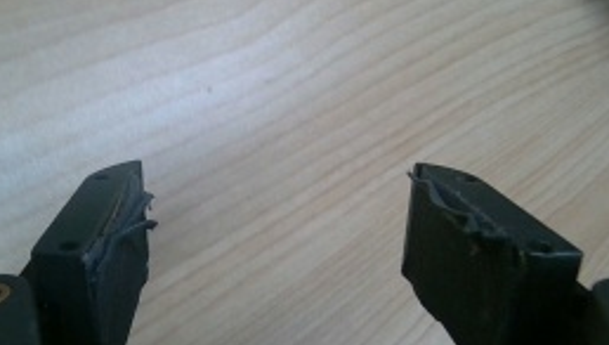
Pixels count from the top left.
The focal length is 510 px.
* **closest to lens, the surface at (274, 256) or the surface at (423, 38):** surface at (274, 256)
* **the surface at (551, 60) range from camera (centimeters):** 22.4
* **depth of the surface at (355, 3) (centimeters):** 17.9
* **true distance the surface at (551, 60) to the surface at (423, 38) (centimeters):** 6.5
